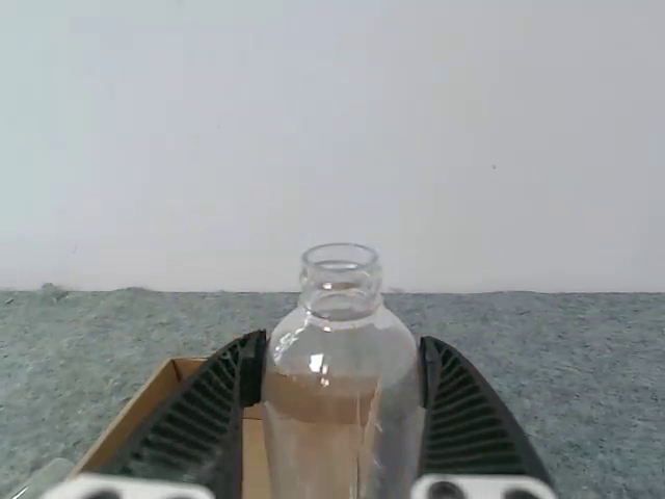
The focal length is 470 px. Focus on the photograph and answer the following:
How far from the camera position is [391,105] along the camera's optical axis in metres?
0.433

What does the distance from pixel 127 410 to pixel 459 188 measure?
1.106 feet

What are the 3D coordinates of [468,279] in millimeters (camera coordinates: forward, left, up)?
(495, -133, -31)

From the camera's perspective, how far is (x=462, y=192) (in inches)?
18.01

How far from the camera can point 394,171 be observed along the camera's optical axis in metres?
0.458

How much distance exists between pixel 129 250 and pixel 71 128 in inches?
5.53

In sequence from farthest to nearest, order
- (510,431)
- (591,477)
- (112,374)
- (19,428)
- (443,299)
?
(443,299), (112,374), (19,428), (591,477), (510,431)

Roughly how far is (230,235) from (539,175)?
0.320m

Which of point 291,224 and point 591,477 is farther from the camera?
point 291,224

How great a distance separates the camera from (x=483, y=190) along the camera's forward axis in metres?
0.453

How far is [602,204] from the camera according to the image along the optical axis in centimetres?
44.3

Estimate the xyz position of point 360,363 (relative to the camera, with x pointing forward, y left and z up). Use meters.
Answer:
(0.113, -0.004, -0.027)

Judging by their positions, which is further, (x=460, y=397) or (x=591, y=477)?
(x=591, y=477)

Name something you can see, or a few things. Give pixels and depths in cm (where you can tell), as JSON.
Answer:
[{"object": "wall", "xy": [311, 104], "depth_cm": 44.3}, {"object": "clear bottle", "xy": [329, 366]}]

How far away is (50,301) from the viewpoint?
0.547 metres

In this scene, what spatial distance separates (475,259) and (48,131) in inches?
18.26

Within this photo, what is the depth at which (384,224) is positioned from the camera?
1.583ft

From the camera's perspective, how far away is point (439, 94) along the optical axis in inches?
16.62
